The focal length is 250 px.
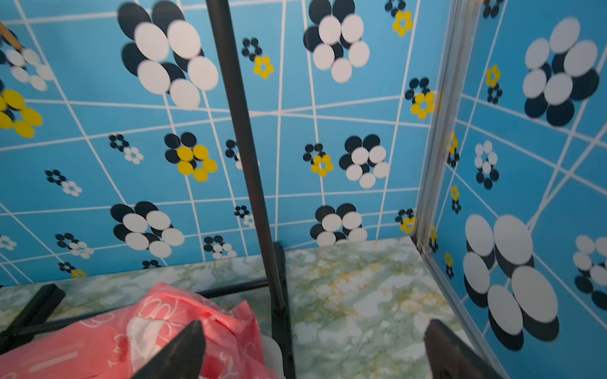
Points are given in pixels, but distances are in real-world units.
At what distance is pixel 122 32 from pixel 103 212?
405mm

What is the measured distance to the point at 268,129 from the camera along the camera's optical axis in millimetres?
551

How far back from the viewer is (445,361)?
7.5cm

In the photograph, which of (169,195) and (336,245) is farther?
(336,245)

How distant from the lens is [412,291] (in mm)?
548

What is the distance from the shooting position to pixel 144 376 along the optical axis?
6.8cm

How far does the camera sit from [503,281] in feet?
1.419

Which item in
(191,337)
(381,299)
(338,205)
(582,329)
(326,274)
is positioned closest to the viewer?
(191,337)

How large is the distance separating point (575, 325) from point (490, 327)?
17.7 centimetres

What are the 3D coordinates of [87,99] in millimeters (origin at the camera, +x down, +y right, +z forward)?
(-166, -429, 500)

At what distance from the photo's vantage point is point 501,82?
0.405 m

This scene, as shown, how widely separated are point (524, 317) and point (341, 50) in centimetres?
54.7

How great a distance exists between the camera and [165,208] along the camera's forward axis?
0.634 m

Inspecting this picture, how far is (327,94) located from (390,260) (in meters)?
0.410

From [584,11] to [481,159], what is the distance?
232 mm

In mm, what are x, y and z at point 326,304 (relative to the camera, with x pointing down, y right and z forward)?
(240, 54, 541)

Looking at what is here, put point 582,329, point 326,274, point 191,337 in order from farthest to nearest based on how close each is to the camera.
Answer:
point 326,274 > point 582,329 > point 191,337

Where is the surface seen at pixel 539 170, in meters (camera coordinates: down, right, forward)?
(-0.025, 0.346, 0.353)

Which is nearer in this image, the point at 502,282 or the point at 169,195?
the point at 502,282

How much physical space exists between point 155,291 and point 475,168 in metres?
0.587

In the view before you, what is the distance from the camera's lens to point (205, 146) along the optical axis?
1.842ft

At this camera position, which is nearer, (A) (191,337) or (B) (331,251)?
(A) (191,337)

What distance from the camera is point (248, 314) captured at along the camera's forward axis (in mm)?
374
